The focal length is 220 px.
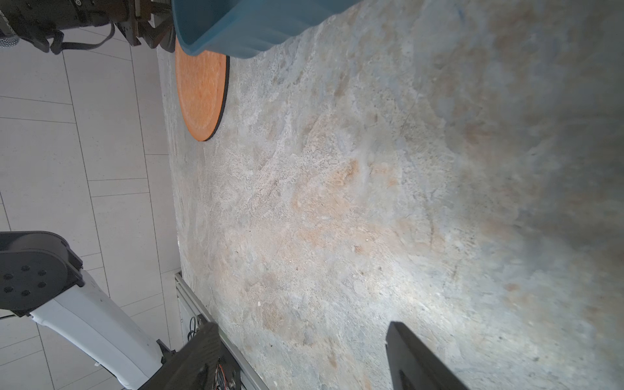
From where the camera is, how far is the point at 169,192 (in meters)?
0.669

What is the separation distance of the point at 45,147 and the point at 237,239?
0.524 meters

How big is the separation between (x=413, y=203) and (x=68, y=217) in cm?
76.0

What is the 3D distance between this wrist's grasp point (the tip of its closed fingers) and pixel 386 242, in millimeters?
98

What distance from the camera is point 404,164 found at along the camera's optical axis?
0.149 meters

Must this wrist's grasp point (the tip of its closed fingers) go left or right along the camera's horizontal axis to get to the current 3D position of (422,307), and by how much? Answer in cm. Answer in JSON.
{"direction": "right", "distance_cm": 8.4}

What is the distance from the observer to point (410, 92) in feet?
0.460

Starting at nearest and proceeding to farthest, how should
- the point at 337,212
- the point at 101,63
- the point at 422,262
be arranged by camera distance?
the point at 422,262 < the point at 337,212 < the point at 101,63

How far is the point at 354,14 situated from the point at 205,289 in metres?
0.541

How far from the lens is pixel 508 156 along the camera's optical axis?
11.2 centimetres

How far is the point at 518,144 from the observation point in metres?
0.108

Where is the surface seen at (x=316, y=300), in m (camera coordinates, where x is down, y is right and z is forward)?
(0.095, 0.014, 0.235)

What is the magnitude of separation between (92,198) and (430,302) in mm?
752

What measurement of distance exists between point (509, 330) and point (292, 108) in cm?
22.3

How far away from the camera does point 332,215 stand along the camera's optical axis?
202 millimetres

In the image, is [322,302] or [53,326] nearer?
[322,302]

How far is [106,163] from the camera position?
22.20 inches

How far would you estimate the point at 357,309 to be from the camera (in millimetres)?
196

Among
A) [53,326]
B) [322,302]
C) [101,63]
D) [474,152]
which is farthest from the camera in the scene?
[101,63]

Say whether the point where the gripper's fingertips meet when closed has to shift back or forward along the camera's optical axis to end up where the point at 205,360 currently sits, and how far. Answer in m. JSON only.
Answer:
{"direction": "back", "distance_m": 0.017}

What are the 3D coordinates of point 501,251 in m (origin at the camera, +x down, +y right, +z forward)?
(0.023, 0.108, 0.119)

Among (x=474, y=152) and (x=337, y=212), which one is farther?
(x=337, y=212)

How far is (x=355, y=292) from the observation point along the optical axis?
7.67 inches

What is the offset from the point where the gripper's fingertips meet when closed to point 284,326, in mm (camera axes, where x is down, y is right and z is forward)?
(97, -25, 192)

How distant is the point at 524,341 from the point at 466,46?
0.151 meters

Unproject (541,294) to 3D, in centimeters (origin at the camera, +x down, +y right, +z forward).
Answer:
(4.2, 12.0, 11.0)
